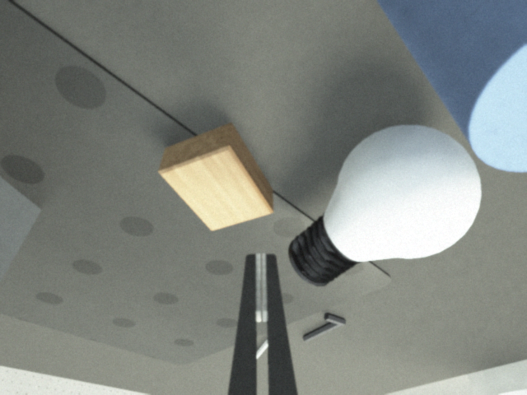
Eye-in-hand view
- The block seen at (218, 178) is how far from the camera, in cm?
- 13.4 centimetres.
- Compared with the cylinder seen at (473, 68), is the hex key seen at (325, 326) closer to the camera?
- Nope.
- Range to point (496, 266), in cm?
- 21.5 centimetres.
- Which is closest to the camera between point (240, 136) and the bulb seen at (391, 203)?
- The bulb seen at (391, 203).
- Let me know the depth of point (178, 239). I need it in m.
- 0.190 metres.
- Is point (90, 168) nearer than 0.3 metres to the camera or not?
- Yep.
